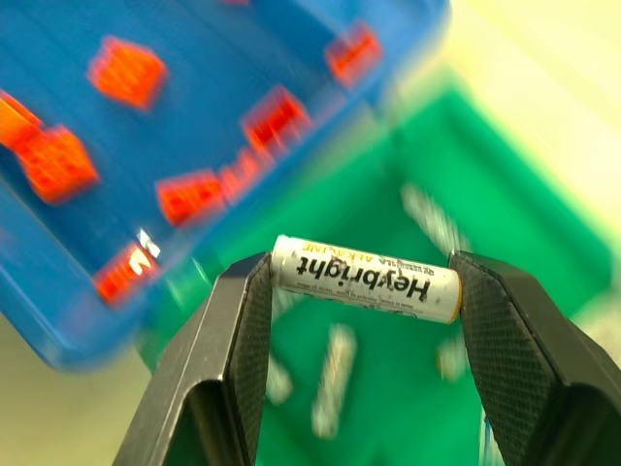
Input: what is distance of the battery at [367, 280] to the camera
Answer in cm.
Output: That's 9.5 centimetres.
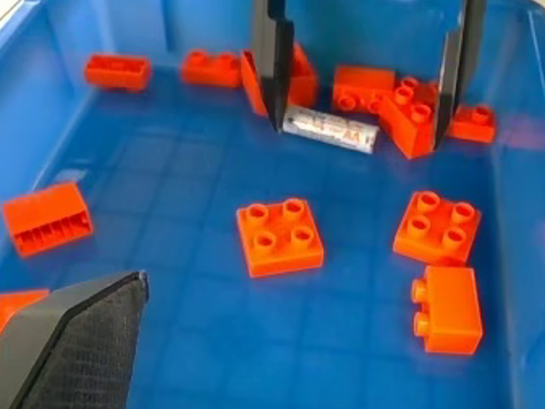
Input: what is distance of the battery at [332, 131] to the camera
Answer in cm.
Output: That's 29.6 centimetres.
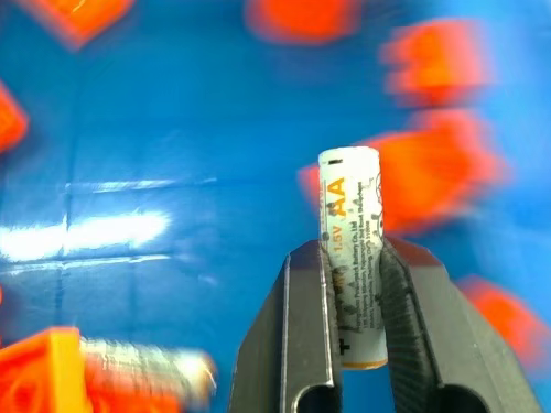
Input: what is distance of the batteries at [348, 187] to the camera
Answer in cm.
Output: That's 9.2 centimetres.
